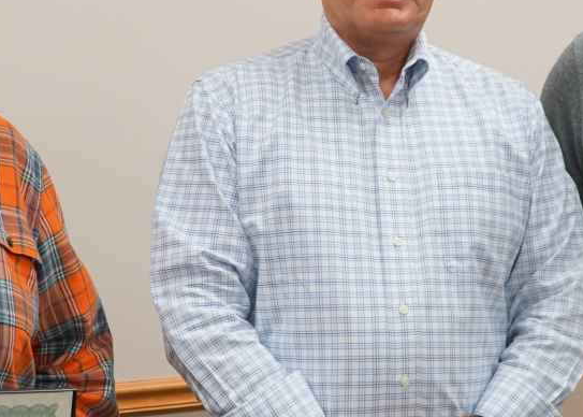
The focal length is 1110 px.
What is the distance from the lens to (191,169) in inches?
61.7

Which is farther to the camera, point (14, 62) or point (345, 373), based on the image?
point (14, 62)

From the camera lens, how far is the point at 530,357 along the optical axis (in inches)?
61.1

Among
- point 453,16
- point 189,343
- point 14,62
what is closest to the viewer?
point 189,343

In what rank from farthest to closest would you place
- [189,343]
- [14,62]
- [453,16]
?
[453,16], [14,62], [189,343]

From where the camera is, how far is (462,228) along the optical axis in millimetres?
1561

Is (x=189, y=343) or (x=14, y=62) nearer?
(x=189, y=343)

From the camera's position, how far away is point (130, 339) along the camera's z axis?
224 cm

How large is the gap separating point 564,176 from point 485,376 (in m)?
0.34

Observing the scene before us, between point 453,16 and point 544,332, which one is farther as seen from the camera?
point 453,16

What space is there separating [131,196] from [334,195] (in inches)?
30.2

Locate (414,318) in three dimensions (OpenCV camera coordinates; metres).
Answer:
(0.17, 0.15, 1.51)

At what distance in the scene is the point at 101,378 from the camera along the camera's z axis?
1547 millimetres

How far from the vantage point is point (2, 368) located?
4.47 ft

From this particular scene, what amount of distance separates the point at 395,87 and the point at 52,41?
79 cm

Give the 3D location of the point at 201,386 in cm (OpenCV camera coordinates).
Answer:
(-12, 24, 148)

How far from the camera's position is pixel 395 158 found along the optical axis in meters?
1.59

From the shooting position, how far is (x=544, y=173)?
1.67 meters

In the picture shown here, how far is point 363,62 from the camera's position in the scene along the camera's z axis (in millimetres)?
1638

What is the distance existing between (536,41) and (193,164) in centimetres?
129

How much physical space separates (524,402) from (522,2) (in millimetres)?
1315

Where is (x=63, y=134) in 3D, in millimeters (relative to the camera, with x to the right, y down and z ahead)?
(-443, -142, 2162)

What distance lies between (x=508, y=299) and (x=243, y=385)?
445 millimetres
